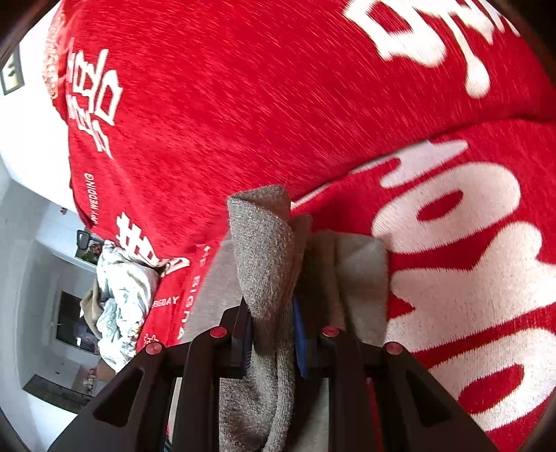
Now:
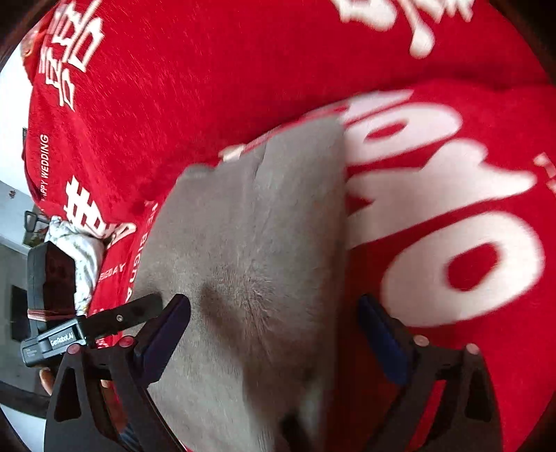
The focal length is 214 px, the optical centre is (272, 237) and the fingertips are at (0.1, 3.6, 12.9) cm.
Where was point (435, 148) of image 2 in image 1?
[490, 236]
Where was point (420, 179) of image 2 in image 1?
[473, 280]
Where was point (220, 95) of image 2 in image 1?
[256, 161]
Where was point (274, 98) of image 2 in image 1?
[315, 163]
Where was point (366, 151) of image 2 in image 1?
[415, 236]
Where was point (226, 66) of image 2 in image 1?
[256, 131]
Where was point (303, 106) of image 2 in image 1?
[349, 166]
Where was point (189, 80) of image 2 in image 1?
[220, 145]
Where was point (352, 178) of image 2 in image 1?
[399, 274]
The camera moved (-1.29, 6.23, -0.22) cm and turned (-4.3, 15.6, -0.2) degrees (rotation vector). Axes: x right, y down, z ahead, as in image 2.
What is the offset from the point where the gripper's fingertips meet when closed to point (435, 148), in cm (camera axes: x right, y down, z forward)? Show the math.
Same point in image 1: (490, 236)
Lens distortion: too large to triangulate
Depth by eye: about 12.3 cm
Right of the camera: about 13.0 cm
Down from the camera: about -7.1 cm
Offset = (right, down, depth) - fingertips = (13.0, -7.1, 12.3) - (0.1, 3.6, 12.9) = (12.9, -10.7, -0.6) cm
Is that point where the fingertips would close? no
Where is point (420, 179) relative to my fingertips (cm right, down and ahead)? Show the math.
Same point in image 1: (473, 280)
Lens distortion: too large to triangulate
Depth by eye: about 12.3 cm
Right of the camera: about 10.7 cm
Down from the camera: about -4.1 cm
Offset = (right, down, depth) - fingertips = (10.7, -4.1, 12.3) - (0.1, 3.6, 12.9) = (10.6, -7.7, -0.6) cm
Is that point where the fingertips would close? no
